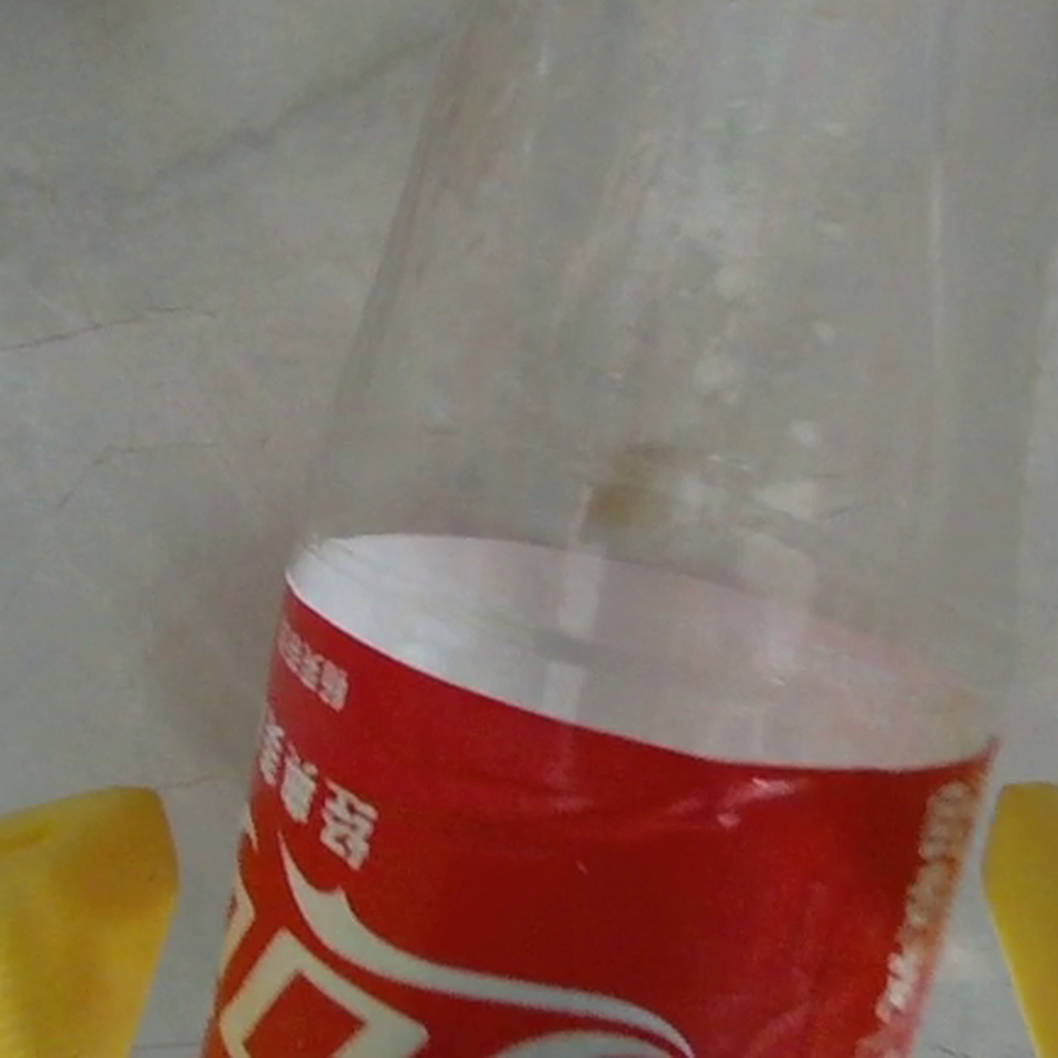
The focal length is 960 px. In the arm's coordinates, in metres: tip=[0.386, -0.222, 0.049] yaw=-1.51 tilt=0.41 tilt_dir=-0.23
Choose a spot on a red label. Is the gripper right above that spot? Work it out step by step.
Red label: pixel (477, 875)
Where the gripper would land: (578, 837)
Gap right in the image ~ -0.010 m
Gap up in the image ~ 0.012 m (measured in the arm's xy plane; from this camera angle, the point appears below the landing spot)
Image right, in the arm's axes = (cos(yaw), sin(yaw)) = (cos(-1.51), sin(-1.51)) = (0.061, -0.998)
Image up, in the arm's axes = (-sin(yaw), cos(yaw)) = (0.998, 0.061)
Move = gap right * image right + gap up * image up = -0.010 * (0.061, -0.998) + 0.012 * (0.998, 0.061) = (0.011, 0.011) m
Target = tip + move = (0.386, -0.222) + (0.011, 0.011) = (0.397, -0.211) m
Distance to move = sqrt(0.011**2 + 0.011**2) = 0.016 m
Lined up (within 0.02 m)? 0.016 < 0.02, so yes
